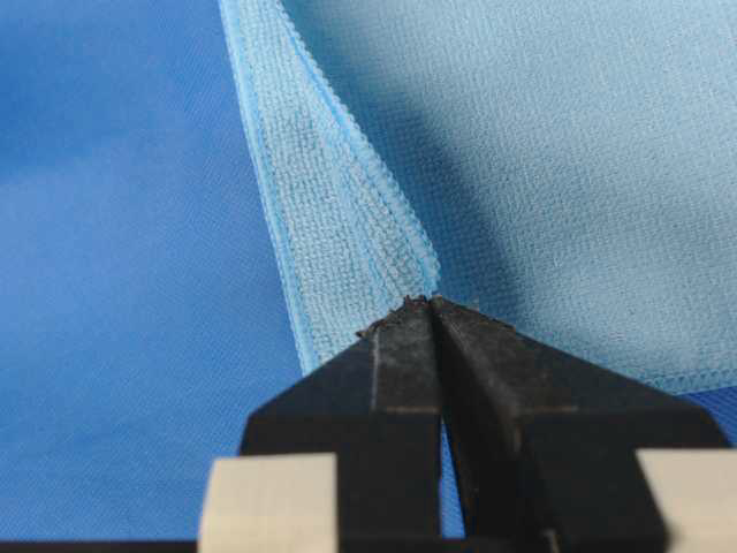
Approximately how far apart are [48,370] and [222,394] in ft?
0.193

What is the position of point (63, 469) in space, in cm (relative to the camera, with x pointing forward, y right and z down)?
(22.6, -9.1, 5.5)

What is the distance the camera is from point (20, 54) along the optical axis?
0.241 metres

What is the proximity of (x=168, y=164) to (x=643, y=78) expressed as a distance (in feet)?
0.440

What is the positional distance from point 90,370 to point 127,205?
5.1 centimetres

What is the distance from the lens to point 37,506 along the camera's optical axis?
0.227 m

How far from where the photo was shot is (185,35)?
0.740 feet

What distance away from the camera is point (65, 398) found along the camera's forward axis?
8.95 inches

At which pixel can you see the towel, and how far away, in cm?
(553,150), 18.9 cm

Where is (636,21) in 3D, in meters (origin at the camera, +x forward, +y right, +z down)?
(0.179, 0.065, -0.064)

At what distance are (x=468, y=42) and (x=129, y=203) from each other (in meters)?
0.110

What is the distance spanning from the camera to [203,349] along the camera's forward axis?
217 millimetres

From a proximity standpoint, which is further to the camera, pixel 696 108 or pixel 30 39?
pixel 30 39

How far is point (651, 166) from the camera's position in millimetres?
183

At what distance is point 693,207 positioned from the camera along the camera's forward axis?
180mm

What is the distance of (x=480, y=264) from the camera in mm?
192
